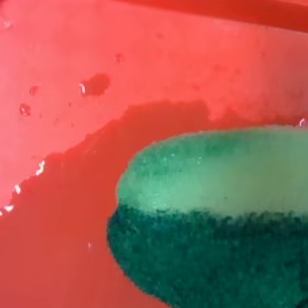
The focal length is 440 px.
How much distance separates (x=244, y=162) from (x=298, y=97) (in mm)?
172

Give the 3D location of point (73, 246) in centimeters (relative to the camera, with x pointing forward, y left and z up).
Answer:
(22.9, 3.8, -4.6)

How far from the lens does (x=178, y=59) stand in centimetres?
22.2

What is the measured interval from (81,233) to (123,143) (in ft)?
0.161

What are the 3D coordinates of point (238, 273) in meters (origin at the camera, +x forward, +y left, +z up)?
(0.067, -0.013, -0.019)

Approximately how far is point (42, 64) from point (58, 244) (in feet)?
0.279

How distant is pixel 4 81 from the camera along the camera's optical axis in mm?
218

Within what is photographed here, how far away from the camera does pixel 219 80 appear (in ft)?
0.734

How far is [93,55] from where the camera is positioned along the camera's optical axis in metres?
0.219

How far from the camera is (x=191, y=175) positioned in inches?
2.80

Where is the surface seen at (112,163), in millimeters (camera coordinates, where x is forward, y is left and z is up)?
(225, 19, -5)

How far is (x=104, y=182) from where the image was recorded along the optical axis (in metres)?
0.226

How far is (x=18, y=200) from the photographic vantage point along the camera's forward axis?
0.736 ft

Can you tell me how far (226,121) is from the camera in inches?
8.93

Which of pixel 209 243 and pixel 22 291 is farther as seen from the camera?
pixel 22 291

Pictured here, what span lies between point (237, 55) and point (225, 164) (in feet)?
0.538

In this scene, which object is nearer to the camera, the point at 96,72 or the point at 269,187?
the point at 269,187

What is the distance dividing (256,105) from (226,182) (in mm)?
166

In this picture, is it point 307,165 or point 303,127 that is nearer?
point 307,165

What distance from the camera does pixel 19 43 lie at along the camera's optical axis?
0.217 meters

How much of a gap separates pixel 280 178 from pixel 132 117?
0.160 meters
